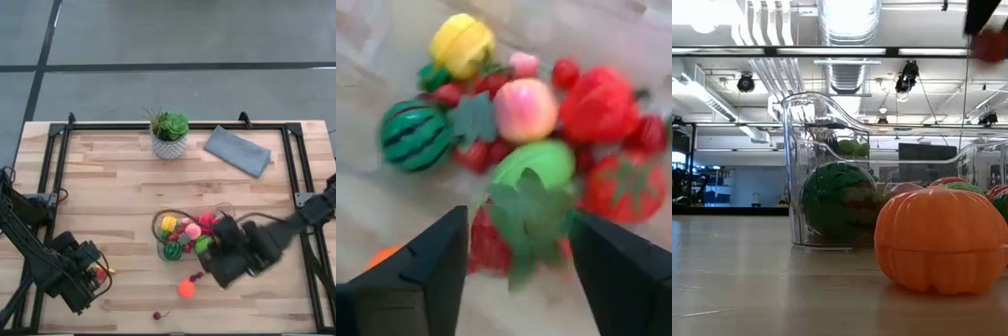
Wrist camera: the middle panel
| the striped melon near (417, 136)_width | 5.8 centimetres |
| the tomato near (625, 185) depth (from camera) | 21.0 centimetres |
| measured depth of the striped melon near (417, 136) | 23.4 centimetres |
